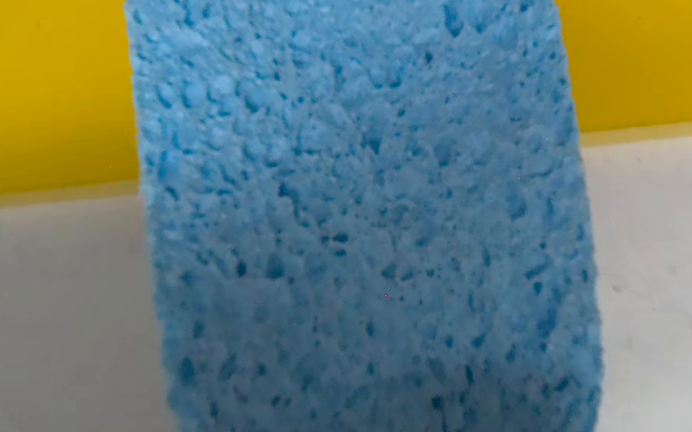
1. Which object has the greater depth, the spot at (534, 253) or the spot at (54, 168)?
The spot at (54, 168)
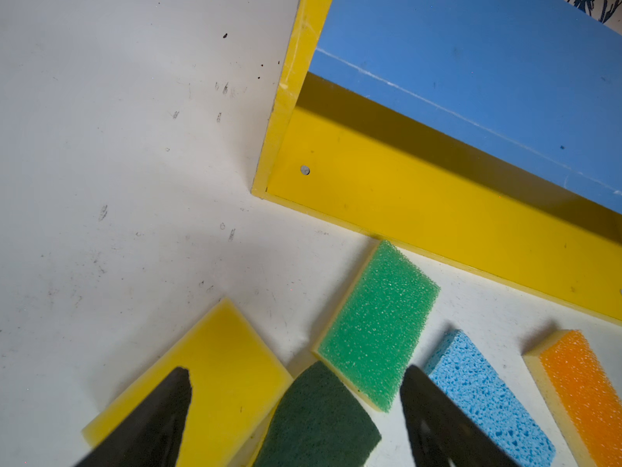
2. Which object has the greater depth, the spot at (228, 404) or the spot at (109, 39)?
The spot at (109, 39)
